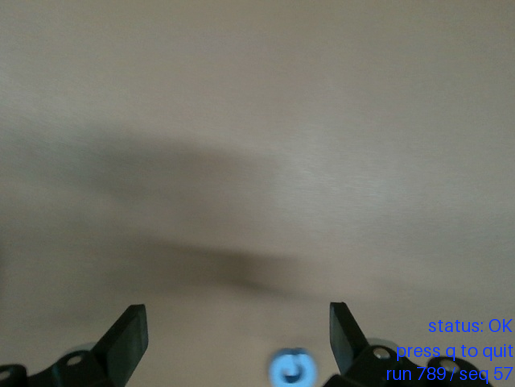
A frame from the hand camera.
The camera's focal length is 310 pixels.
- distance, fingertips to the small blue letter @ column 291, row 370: 9.4 centimeters
